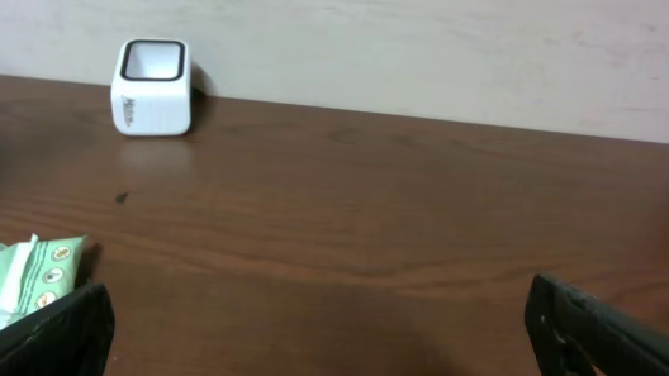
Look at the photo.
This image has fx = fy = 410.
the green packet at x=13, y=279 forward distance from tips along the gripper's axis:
13.7 centimetres
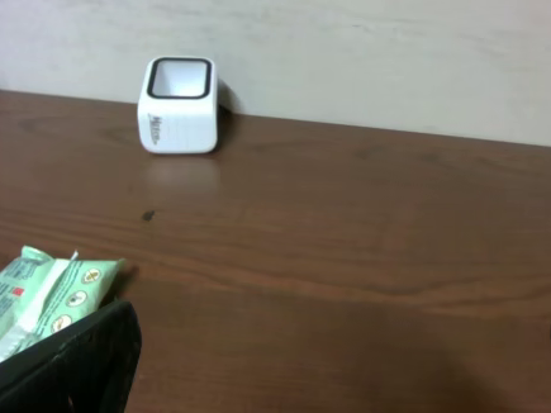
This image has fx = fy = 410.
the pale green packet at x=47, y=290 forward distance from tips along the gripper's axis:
14.1 centimetres
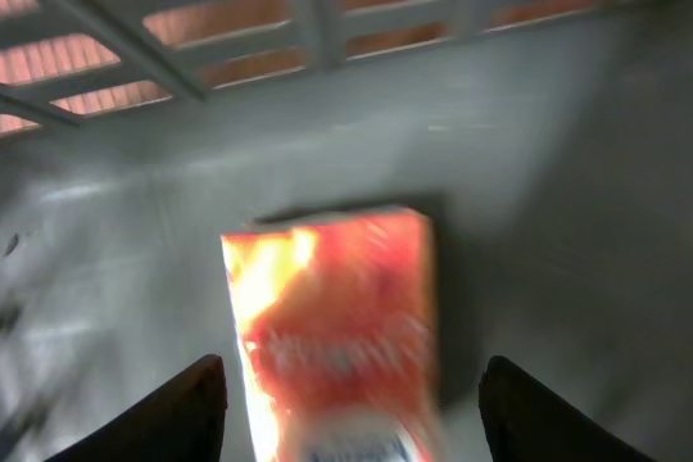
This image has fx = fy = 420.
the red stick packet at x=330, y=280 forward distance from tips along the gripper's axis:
1.7 centimetres
